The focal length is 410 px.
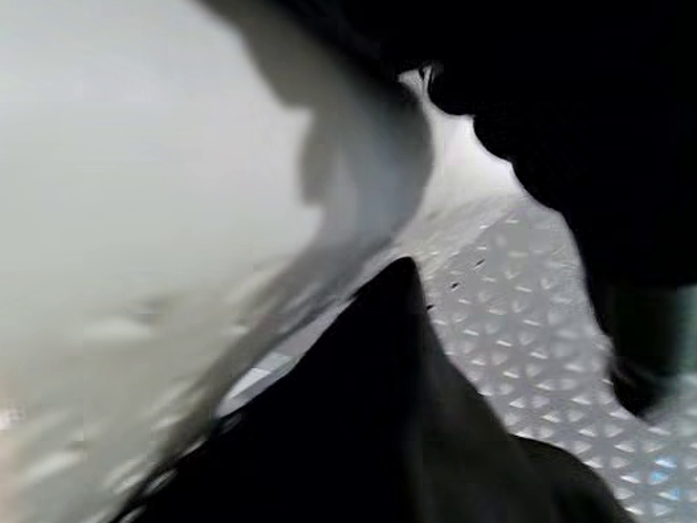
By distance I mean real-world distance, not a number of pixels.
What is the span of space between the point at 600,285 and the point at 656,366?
0.022 m

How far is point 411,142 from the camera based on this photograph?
0.086m

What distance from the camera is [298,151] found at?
0.061 meters

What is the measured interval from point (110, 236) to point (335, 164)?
3.5 cm

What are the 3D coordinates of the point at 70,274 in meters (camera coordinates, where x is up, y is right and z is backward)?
(-0.002, -0.031, -0.047)

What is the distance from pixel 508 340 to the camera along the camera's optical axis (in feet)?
0.758

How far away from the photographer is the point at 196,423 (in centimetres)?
8.4

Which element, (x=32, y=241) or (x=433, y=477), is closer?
(x=32, y=241)

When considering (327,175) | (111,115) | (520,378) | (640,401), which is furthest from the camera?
(520,378)

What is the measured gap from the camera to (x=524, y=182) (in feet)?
0.233

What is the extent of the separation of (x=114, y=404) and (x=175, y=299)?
20mm

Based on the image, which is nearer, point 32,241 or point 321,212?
point 32,241

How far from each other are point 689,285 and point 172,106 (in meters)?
0.075

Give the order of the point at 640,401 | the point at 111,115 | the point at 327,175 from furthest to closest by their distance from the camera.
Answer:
the point at 640,401
the point at 327,175
the point at 111,115

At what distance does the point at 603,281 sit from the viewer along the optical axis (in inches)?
2.85

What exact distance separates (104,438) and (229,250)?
38 millimetres

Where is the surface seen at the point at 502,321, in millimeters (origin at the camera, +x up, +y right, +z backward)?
(-33, 86, -230)

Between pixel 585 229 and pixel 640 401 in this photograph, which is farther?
pixel 640 401

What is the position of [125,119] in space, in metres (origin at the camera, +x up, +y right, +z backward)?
(0.015, -0.023, -0.043)

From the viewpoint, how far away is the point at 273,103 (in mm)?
55

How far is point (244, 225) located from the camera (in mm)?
61

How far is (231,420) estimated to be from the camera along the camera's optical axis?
0.087 metres
